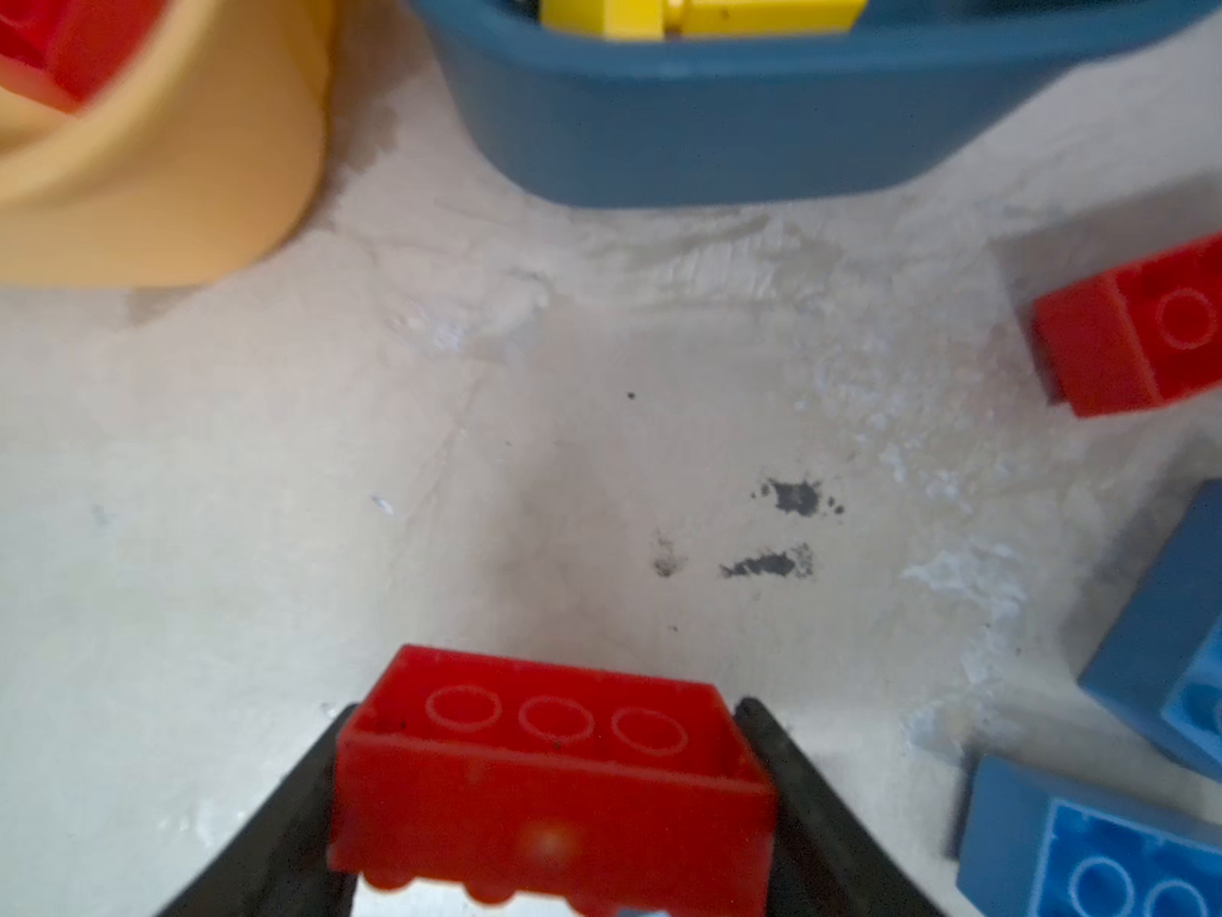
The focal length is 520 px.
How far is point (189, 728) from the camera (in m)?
0.14
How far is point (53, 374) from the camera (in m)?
0.14
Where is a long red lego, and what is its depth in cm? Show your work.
Position in the image: (583, 785)
Edge pixels: (336, 759), (775, 817)
Apparent size = sqrt((775 - 336)^2 + (817 - 759)^2) = 443 px
Real size: about 5.9 cm
Distance = focal length * real size / apparent size = 520 * 5.9 / 443 = 6.9 cm
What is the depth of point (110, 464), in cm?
14.3
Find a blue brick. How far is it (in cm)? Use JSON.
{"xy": [1072, 848], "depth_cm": 11.2}
